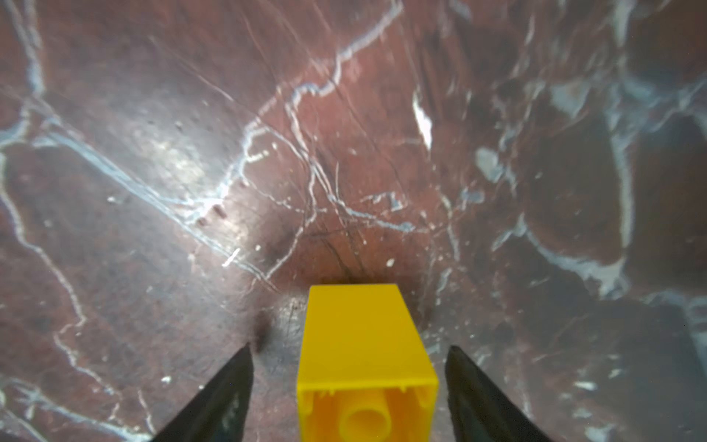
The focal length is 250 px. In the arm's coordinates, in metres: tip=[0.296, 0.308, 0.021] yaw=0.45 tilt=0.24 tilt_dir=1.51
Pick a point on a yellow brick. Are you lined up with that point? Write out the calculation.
Yellow brick: pixel (363, 336)
Going straight down, the gripper lands at: (346, 341)
Gap right in the image: about 0.002 m
Gap up in the image: about 0.027 m
Image right, in the arm's axes = (cos(yaw), sin(yaw)) = (cos(0.45), sin(0.45)) = (0.900, 0.435)
Image up, in the arm's axes = (-sin(yaw), cos(yaw)) = (-0.435, 0.900)
Move = gap right * image right + gap up * image up = 0.002 * (0.900, 0.435) + 0.027 * (-0.435, 0.900) = (-0.010, 0.025) m
New position = tip + move = (0.296, 0.308) + (-0.010, 0.025) = (0.286, 0.333) m
Distance to move = sqrt((-0.010)^2 + 0.025^2) = 0.027 m
Lined up (within 0.02 m)? 0.027 >= 0.02, so no
